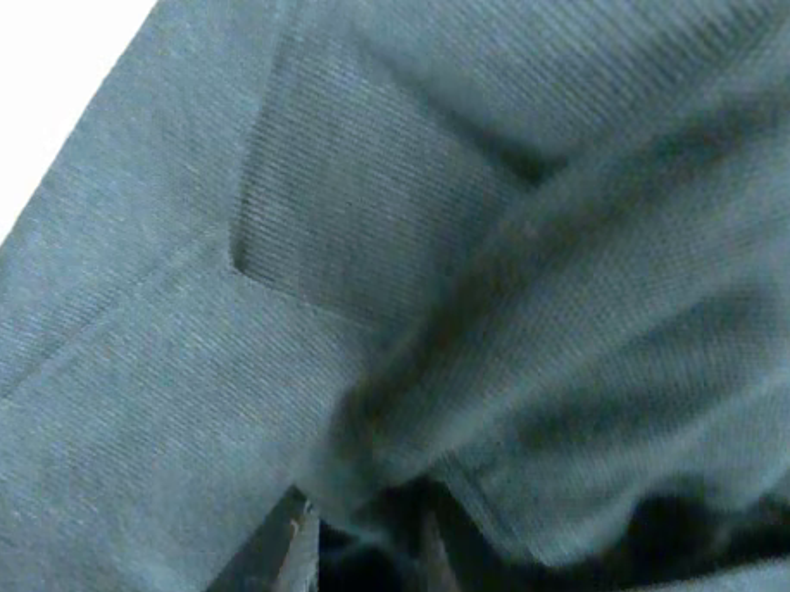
Move the end effector until it points at the black shirt at (511, 259) — how far in each direction, sideways and vertical in cm? Leave out the unit. Count left and down as positive.
Answer:
[-2.3, -4.1]
By how much should the gripper move forward to bring its tips level with the black shirt at (511, 259) in cm? Leave out the unit.
Answer:
1.3
